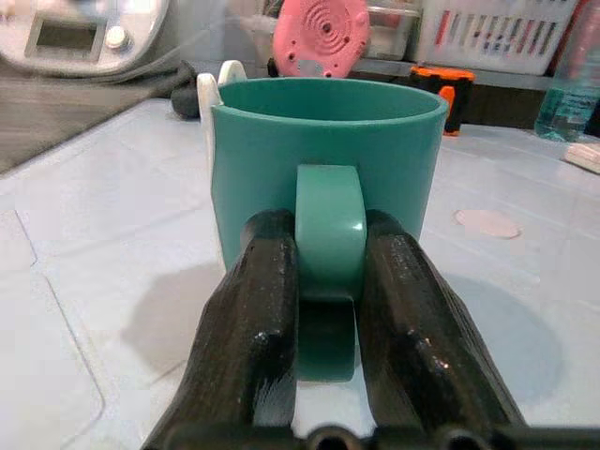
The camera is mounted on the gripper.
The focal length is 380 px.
What depth does the camera see the point at (51, 278) at?
a: 35 cm
b: 19 cm
c: 5 cm
d: 10 cm
b

What depth does the camera see the point at (140, 315) at?
a: 8 cm
b: 17 cm
c: 4 cm
d: 2 cm
b

What depth does the camera see the point at (119, 290) at?
a: 40 cm
b: 18 cm
c: 8 cm
d: 4 cm
b

What depth does the camera see the point at (500, 22) at?
a: 56 cm
b: 17 cm
c: 31 cm
d: 9 cm
a

What depth does the camera see the point at (294, 283) at?
a: 3 cm
b: 26 cm
c: 7 cm
d: 13 cm
c

